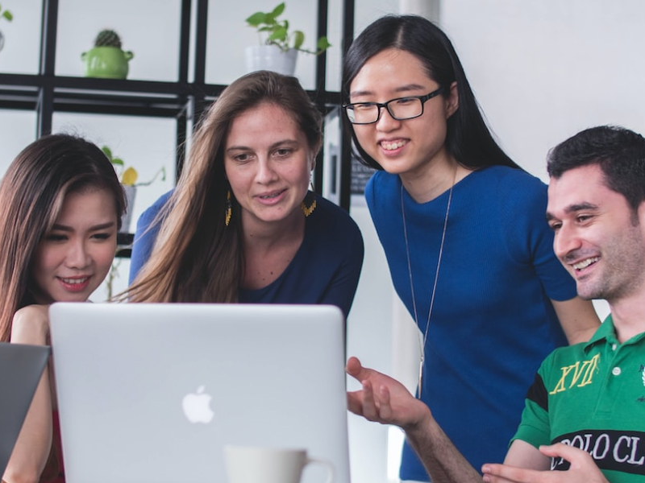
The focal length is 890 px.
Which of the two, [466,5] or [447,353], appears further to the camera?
[466,5]

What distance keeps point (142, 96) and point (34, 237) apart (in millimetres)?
1386

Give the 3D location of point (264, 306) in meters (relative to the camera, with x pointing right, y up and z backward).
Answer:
(-0.07, -0.08, -1.07)

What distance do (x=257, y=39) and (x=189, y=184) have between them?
1.64m

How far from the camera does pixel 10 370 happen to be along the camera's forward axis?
1086 millimetres

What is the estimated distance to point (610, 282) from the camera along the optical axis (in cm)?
148

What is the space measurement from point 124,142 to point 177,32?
18.3 inches

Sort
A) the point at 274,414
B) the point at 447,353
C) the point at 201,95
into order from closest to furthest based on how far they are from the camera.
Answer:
the point at 274,414 < the point at 447,353 < the point at 201,95

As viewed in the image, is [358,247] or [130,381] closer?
[130,381]

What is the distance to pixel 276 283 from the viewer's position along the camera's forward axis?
6.65 feet

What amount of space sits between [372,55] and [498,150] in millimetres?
351

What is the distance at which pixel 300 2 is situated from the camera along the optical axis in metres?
3.44

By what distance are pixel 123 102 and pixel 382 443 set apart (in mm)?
1571

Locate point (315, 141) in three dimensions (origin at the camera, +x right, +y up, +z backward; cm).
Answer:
(-2, 23, -201)

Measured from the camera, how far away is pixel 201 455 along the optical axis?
1.06 meters

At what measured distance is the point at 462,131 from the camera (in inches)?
74.4

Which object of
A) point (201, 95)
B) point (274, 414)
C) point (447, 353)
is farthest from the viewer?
point (201, 95)

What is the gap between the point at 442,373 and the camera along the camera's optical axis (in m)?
1.98

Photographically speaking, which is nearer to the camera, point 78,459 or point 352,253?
point 78,459

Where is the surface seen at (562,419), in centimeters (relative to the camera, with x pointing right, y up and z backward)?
(40, -30, -148)

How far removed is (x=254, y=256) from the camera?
2.07 m

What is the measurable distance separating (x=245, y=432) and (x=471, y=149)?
1041mm

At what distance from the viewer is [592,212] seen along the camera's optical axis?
1.51 meters
